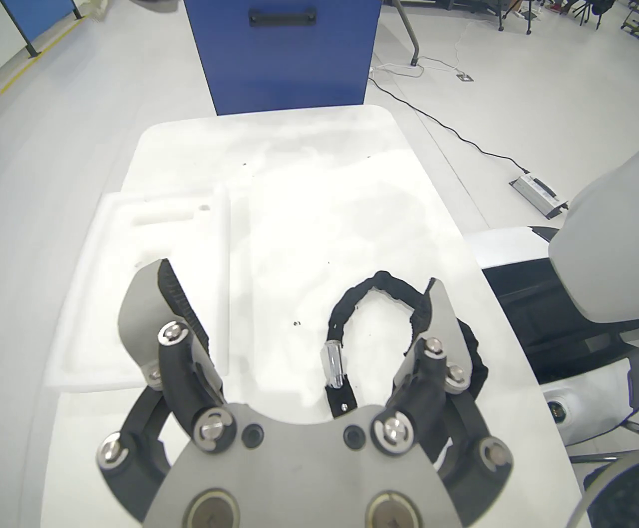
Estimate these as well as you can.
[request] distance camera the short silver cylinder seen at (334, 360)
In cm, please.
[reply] 26.2
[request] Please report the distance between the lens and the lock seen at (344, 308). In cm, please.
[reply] 31.2
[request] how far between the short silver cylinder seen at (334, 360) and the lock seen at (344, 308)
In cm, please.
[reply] 7.3
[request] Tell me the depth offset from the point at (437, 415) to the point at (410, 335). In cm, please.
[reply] 24.3
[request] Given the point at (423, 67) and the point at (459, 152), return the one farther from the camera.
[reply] point at (423, 67)
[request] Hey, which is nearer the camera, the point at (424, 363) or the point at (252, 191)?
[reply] point at (424, 363)
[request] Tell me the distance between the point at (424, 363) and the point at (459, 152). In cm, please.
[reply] 182.0
